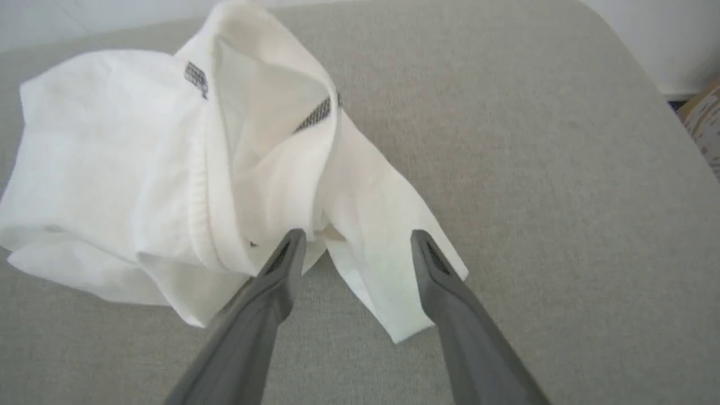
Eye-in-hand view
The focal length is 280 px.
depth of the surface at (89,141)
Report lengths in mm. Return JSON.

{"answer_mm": 173}

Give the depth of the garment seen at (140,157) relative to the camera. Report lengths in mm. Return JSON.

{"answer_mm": 167}

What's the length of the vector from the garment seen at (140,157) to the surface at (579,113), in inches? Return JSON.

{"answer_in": 13.6}

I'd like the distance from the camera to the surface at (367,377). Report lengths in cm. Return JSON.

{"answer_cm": 16.5}

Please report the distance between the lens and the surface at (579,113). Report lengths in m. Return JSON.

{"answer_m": 0.244}

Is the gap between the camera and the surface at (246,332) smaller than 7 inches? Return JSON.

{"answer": true}

